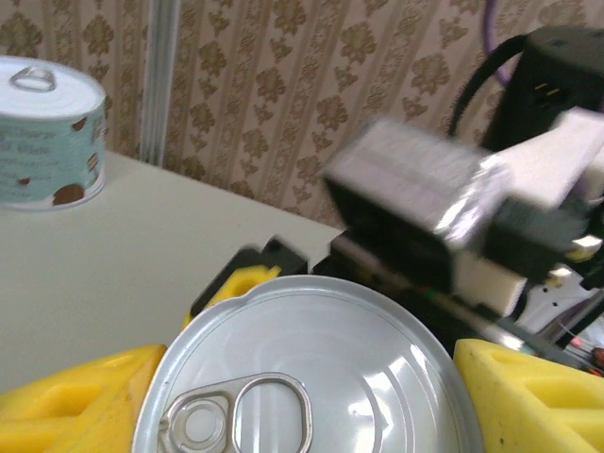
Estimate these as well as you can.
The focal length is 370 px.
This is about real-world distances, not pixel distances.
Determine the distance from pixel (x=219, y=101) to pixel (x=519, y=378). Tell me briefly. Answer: The distance from pixel (x=219, y=101) to pixel (x=519, y=378) is 32.9 inches.
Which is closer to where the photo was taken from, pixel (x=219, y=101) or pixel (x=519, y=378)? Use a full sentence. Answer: Of pixel (x=219, y=101) and pixel (x=519, y=378), the lower depth value goes to pixel (x=519, y=378).
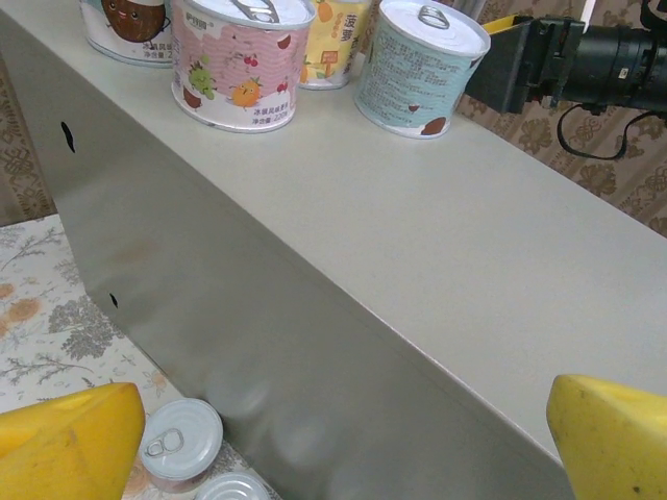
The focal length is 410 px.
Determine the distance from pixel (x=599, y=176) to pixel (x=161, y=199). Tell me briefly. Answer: The distance from pixel (x=599, y=176) to pixel (x=161, y=199) is 29.4 inches.
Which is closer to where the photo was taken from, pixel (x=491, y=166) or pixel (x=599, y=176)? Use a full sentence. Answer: Of pixel (x=491, y=166) and pixel (x=599, y=176), the lower depth value goes to pixel (x=491, y=166).
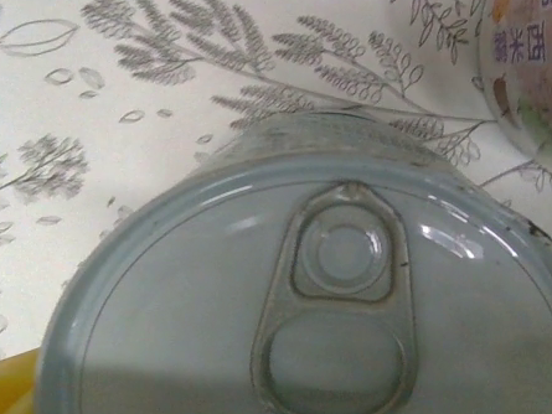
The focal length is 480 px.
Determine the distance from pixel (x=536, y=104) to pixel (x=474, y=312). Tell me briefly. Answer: The distance from pixel (x=536, y=104) to pixel (x=474, y=312) is 2.0 inches.
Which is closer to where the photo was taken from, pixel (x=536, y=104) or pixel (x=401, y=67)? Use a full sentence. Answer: Of pixel (x=536, y=104) and pixel (x=401, y=67), the lower depth value goes to pixel (x=536, y=104).
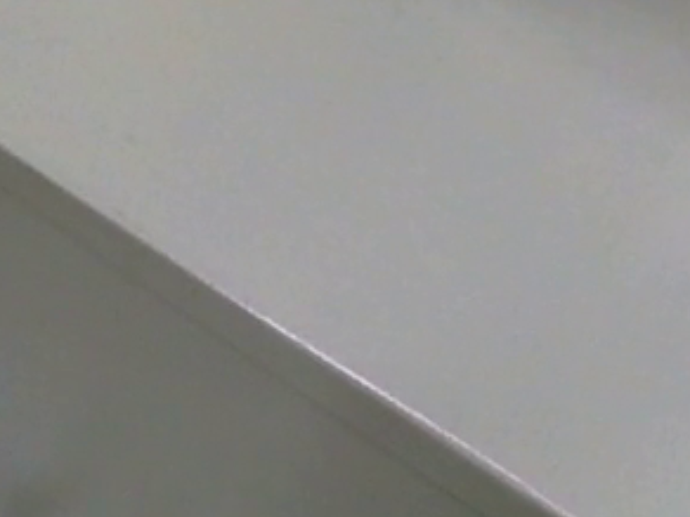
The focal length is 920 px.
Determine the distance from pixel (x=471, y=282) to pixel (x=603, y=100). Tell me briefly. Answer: The distance from pixel (x=471, y=282) to pixel (x=603, y=100) is 3.2 inches.
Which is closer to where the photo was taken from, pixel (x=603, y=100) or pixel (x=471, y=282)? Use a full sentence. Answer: Of pixel (x=603, y=100) and pixel (x=471, y=282), the lower depth value goes to pixel (x=471, y=282).
